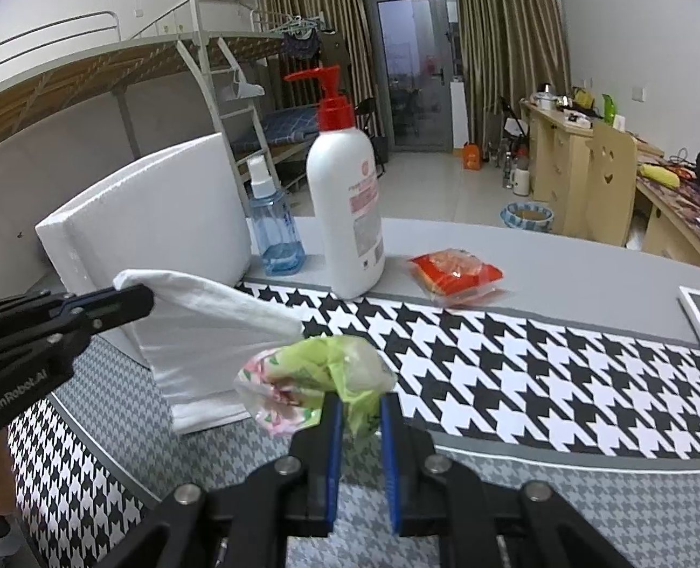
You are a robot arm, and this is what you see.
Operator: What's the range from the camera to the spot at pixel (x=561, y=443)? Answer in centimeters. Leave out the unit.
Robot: 15.5
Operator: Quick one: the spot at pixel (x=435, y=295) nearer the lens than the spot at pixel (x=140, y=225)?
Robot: nope
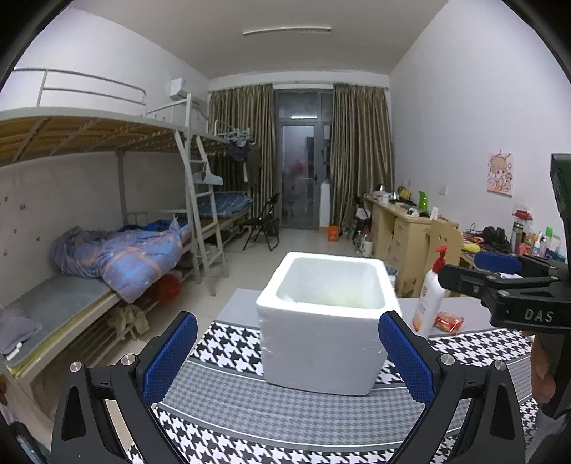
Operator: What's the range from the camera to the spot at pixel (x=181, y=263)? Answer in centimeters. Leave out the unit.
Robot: 224.7
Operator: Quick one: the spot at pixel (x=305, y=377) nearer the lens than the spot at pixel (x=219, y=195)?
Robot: yep
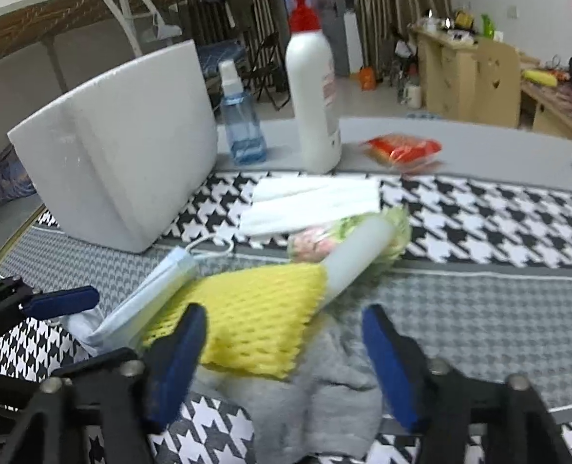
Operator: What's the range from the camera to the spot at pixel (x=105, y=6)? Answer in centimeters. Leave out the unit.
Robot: 155.6
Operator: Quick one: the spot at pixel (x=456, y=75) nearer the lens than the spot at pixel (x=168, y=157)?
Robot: nope
